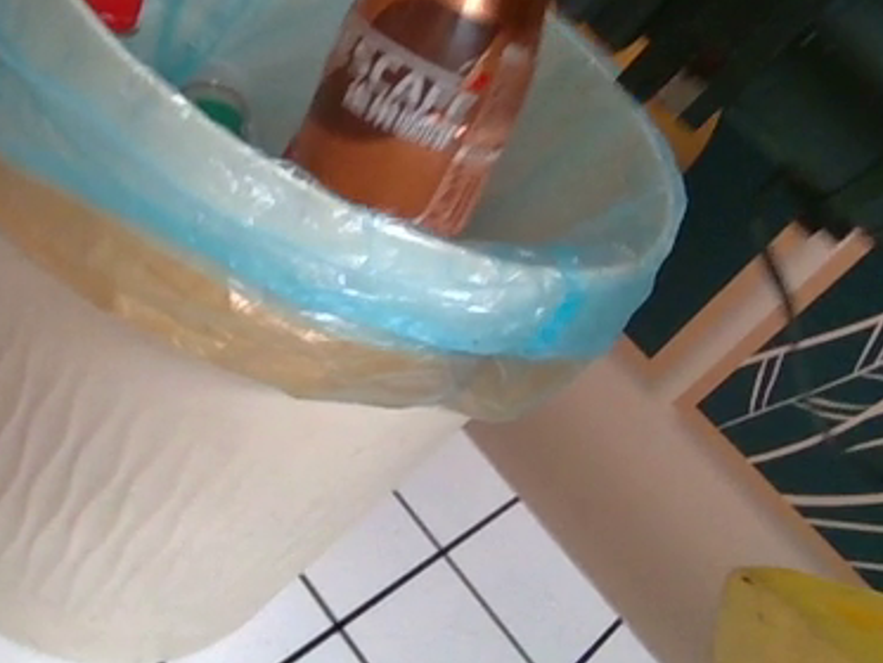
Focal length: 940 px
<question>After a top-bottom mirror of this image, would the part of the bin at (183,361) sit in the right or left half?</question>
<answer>left</answer>
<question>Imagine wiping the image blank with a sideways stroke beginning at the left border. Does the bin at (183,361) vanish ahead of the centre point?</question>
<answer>yes</answer>
